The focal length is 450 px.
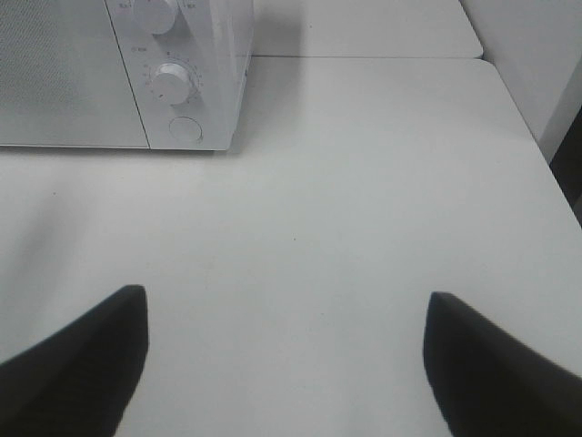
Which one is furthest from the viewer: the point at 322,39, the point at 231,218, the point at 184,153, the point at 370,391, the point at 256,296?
the point at 322,39

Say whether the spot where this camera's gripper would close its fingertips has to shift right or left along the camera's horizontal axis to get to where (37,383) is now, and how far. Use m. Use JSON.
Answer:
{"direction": "left", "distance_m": 0.038}

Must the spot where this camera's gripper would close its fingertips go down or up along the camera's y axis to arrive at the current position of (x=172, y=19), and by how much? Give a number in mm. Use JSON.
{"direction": "up", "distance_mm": 189}

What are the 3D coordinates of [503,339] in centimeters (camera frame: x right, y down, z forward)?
(4.5, 2.9, 9.8)

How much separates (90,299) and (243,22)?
15.24 inches

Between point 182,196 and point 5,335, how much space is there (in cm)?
19.9

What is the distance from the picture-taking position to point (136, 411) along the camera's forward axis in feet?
1.097

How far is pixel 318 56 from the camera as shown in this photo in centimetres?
69.0

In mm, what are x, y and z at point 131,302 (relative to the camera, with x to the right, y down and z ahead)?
(-35, 22, 100)

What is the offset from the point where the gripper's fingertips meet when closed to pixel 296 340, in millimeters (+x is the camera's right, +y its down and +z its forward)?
(3, 81, 250)

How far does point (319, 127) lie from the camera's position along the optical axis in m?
0.571

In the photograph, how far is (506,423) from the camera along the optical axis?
90 millimetres

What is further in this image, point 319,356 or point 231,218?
point 231,218

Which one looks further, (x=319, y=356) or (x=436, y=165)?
(x=436, y=165)

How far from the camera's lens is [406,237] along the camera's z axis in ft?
1.459

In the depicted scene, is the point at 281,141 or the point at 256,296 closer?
the point at 256,296

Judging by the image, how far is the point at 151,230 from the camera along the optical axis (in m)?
0.453

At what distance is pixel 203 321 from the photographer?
1.256 ft

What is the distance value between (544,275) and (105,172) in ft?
1.511

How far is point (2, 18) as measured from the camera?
1.359 ft

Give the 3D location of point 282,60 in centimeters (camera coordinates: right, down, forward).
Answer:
(-1.4, -21.2, 68.6)

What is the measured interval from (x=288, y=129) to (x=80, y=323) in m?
0.494

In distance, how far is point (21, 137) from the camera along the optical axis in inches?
20.21

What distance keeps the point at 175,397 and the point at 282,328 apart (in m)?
0.096

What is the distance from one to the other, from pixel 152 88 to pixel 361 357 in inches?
12.35

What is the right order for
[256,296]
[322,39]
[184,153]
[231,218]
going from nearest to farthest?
1. [256,296]
2. [231,218]
3. [184,153]
4. [322,39]

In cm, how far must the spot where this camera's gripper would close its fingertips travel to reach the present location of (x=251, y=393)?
24.9
